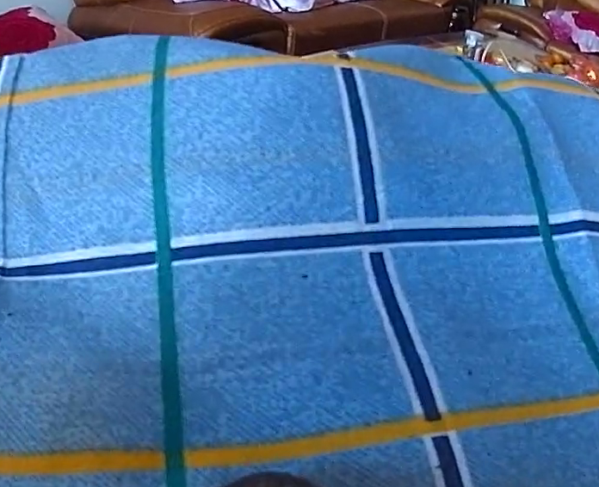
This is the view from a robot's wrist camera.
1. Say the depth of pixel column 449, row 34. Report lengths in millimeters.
2871mm
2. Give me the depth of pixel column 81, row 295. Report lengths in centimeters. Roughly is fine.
17cm
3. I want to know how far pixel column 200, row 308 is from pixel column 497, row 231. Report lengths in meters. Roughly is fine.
0.12m
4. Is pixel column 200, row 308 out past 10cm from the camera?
yes
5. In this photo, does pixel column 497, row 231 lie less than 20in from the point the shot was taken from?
yes
